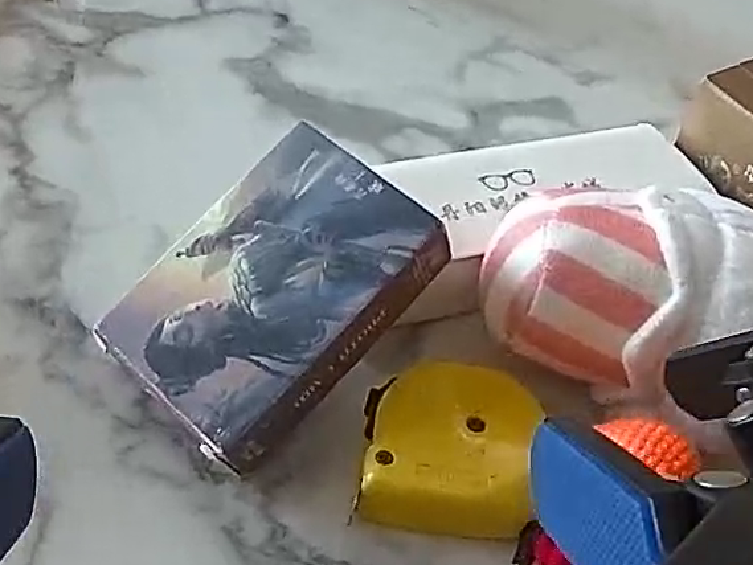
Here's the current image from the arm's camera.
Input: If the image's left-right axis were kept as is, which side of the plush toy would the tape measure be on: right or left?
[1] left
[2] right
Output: 1
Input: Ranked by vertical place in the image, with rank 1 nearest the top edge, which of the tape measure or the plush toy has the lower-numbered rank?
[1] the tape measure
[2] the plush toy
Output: 2
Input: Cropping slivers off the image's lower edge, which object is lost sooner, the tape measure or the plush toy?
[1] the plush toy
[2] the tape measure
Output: 2
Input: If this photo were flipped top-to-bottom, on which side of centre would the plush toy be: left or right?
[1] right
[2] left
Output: 1
